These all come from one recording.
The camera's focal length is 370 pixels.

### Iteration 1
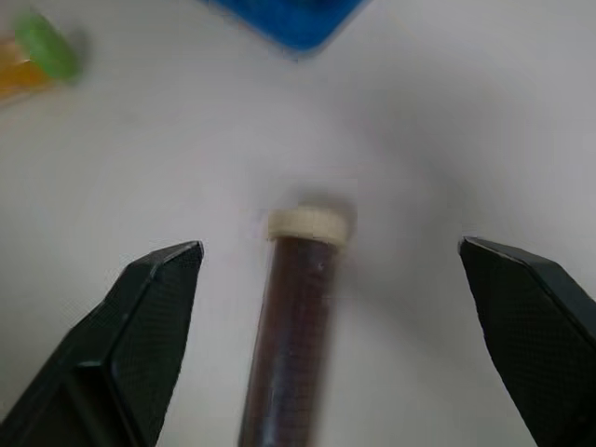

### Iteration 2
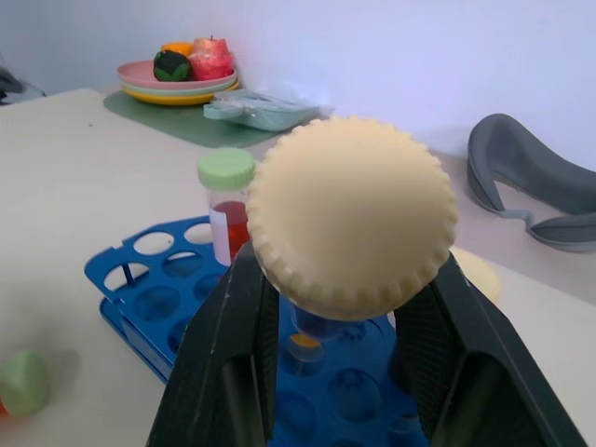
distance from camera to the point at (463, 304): 6 centimetres.
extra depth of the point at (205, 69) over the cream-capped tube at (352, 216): 61 centimetres.
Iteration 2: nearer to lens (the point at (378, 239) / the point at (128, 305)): The point at (378, 239).
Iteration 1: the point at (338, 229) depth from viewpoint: 16 centimetres.
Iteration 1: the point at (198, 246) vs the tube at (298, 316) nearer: The point at (198, 246).
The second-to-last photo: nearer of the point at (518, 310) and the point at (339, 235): The point at (518, 310).
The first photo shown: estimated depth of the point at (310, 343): 15 centimetres.
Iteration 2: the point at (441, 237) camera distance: 6 centimetres.
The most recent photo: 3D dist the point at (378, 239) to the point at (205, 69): 69 centimetres.
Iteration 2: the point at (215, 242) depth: 24 centimetres.
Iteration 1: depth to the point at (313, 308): 15 centimetres.
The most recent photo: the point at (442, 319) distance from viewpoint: 6 centimetres.
